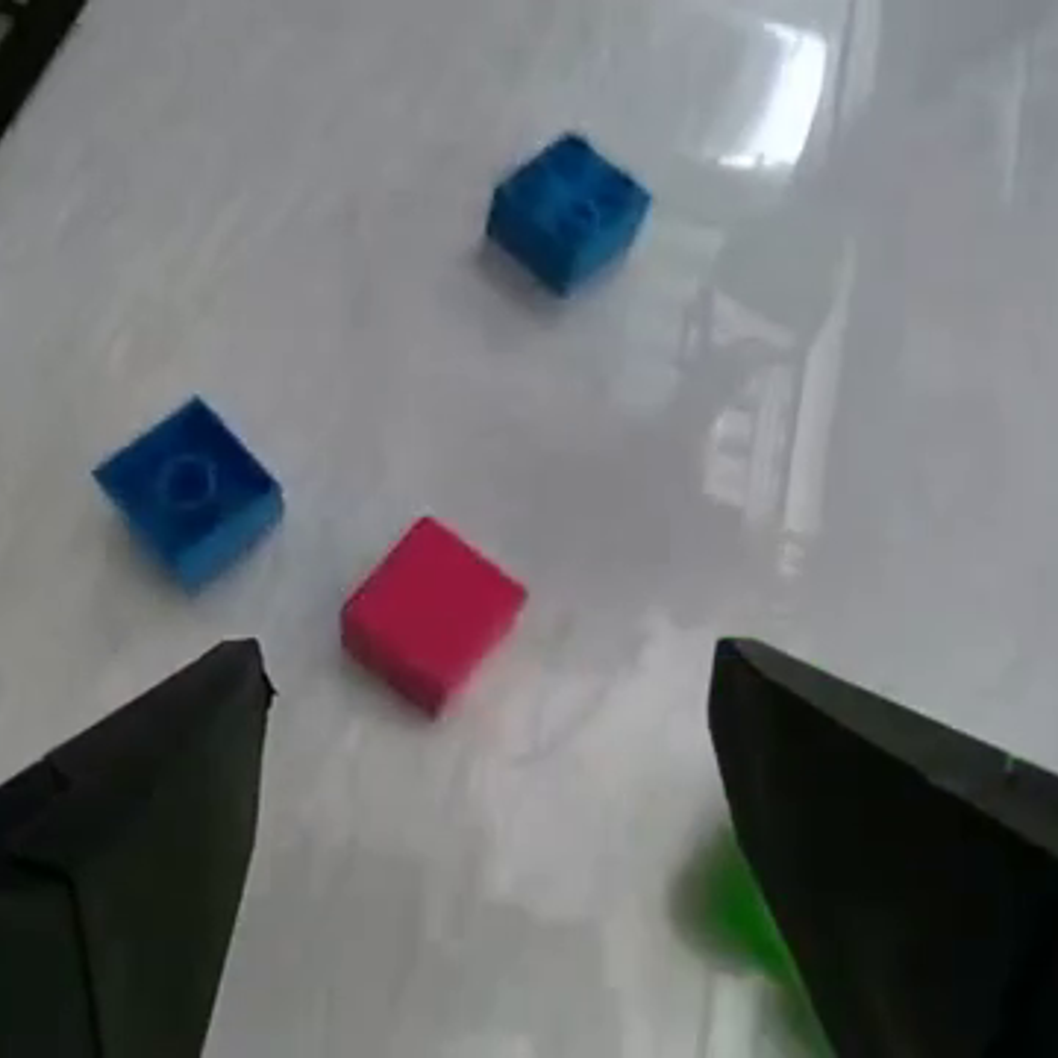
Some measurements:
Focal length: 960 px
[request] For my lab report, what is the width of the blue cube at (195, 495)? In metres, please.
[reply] It's about 0.033 m across.
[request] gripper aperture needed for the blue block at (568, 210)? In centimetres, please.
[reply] The blue block at (568, 210): about 3.6 cm.
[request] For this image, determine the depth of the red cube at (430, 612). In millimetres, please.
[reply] Its depth is about 205 mm.
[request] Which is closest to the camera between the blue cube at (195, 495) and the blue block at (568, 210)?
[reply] It's the blue cube.
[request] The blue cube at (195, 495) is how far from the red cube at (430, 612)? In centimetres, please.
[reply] They're about 6.2 cm apart.
